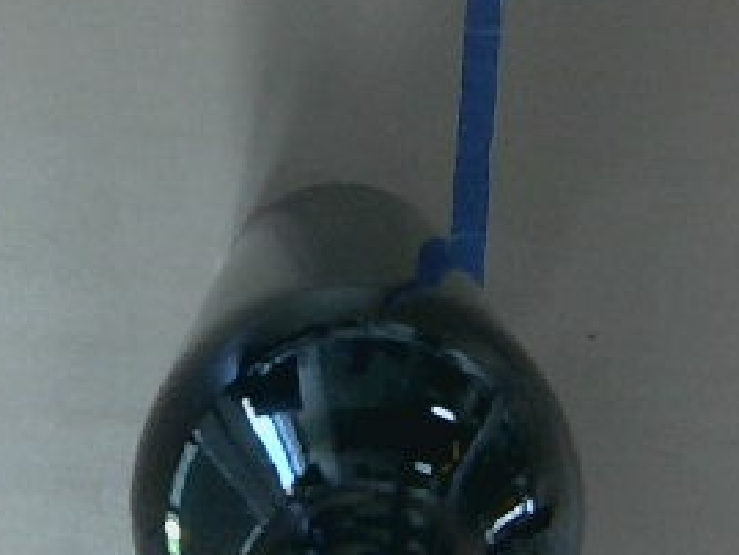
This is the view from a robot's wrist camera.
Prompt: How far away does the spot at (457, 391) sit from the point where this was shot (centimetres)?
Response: 19.4 cm

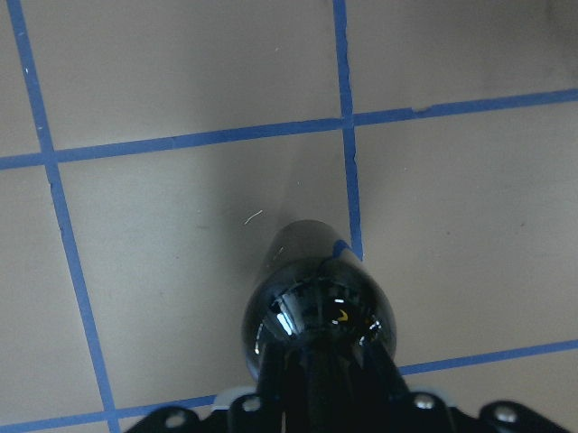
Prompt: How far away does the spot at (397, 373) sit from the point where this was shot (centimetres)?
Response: 13.3 cm

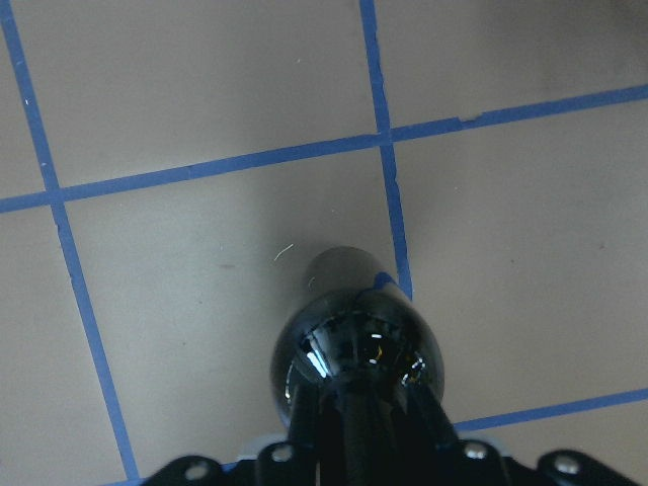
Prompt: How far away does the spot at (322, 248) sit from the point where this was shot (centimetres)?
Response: 35.1 cm

